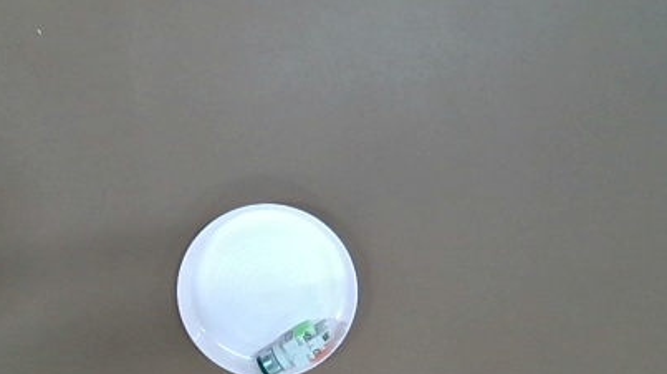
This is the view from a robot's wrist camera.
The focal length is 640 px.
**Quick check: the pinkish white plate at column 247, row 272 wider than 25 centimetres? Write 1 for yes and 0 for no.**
0

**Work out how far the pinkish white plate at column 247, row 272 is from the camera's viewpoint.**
About 66.4 centimetres

